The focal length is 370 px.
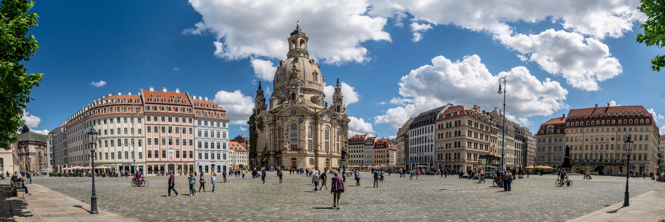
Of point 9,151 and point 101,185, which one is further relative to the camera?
point 9,151

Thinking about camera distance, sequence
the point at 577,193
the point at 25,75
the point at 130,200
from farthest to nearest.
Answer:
1. the point at 577,193
2. the point at 130,200
3. the point at 25,75

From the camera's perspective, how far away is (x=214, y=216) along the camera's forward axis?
48.3 ft

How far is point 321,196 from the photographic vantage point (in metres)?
23.2

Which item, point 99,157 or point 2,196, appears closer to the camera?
point 2,196

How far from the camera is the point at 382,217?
14.4m

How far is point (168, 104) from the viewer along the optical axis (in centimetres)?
7894

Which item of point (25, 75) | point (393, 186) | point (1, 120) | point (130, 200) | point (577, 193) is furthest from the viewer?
point (393, 186)

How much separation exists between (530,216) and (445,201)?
5.49 m

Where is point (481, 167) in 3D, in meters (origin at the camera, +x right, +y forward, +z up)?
(19.05, 47.53, -7.18)

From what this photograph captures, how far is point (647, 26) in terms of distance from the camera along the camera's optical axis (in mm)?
12055

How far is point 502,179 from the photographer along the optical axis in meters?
31.5

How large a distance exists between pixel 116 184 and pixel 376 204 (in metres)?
29.9

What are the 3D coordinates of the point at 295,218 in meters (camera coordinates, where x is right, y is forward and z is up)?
(-1.39, 14.14, -4.10)

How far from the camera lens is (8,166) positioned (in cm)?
7919

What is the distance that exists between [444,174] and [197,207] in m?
57.6

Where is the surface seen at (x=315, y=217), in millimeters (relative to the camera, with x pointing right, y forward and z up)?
(-644, 14375, -4131)

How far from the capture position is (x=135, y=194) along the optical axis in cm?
2453

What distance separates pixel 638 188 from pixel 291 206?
32321mm

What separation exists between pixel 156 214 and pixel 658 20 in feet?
62.8

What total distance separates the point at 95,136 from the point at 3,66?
32.1 ft

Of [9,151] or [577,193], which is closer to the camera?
[577,193]

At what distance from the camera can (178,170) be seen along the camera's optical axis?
79188 mm
